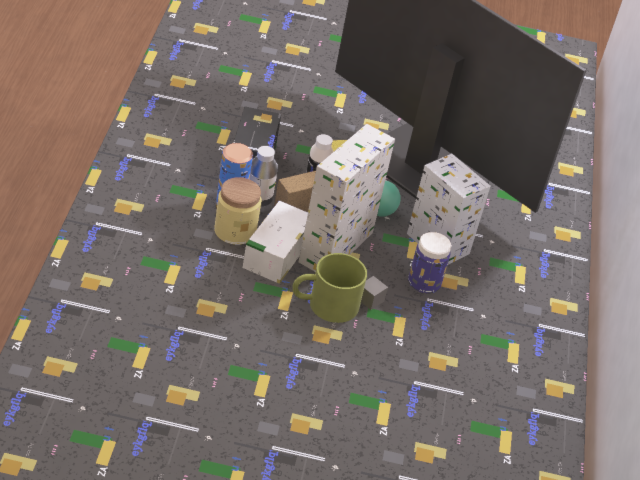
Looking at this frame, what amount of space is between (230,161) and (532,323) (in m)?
0.60

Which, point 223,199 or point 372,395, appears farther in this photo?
point 223,199

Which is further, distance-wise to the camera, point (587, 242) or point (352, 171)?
point (587, 242)

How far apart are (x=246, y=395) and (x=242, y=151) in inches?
18.23

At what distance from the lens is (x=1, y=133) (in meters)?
3.90

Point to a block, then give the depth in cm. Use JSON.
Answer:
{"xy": [373, 293], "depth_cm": 230.5}

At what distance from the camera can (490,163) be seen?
249.5 centimetres

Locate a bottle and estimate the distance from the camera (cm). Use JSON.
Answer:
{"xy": [264, 173], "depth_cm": 242.6}

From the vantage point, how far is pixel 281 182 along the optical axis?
2418 mm

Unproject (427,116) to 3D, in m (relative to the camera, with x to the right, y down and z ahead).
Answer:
(0.200, -0.230, 2.522)

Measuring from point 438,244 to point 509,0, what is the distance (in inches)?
107.07

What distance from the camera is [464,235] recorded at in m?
2.41

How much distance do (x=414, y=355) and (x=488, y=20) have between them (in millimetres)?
597

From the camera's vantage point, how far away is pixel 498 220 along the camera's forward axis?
2550 mm

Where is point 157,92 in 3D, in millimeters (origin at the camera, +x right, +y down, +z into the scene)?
(-322, -292, 2681)

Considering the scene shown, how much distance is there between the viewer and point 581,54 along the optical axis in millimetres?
3011

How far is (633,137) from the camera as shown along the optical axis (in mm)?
2491

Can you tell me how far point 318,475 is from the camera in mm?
2049

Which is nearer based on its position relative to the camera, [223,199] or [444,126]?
[223,199]
